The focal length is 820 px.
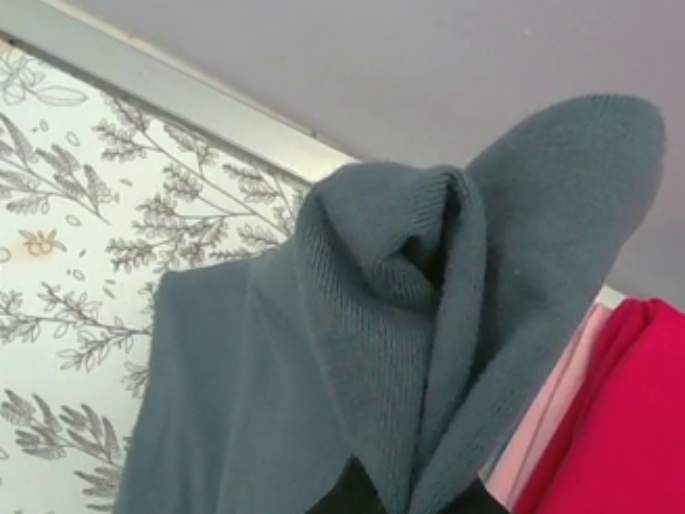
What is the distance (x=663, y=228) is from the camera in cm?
33.2

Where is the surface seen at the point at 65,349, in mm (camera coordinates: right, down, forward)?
(-110, 38, 337)

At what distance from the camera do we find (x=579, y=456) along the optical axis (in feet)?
0.946

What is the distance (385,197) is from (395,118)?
241 millimetres

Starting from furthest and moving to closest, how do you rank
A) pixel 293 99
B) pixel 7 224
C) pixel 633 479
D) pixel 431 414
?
pixel 293 99 > pixel 7 224 > pixel 633 479 > pixel 431 414

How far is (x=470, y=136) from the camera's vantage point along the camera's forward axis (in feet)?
1.111

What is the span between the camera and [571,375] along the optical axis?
317 mm

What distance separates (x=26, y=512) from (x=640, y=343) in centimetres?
24.2

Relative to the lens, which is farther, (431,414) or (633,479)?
(633,479)

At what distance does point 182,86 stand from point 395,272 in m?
0.293

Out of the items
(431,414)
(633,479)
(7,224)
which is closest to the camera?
(431,414)

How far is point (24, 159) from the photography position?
36.2cm

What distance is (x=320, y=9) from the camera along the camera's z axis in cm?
31.2

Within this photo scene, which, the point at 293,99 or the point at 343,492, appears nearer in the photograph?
the point at 343,492

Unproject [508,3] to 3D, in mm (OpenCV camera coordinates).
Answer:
(53, -80, 265)

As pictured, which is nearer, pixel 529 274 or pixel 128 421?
pixel 529 274

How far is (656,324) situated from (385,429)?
22.9cm

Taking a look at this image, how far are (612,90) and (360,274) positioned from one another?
19.2 cm

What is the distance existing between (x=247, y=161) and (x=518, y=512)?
19.2 cm

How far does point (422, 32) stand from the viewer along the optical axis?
0.975ft

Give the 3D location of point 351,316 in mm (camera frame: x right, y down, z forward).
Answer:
(1, 8, 112)

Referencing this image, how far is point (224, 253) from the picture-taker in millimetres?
358

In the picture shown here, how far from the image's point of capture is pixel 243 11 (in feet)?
1.103
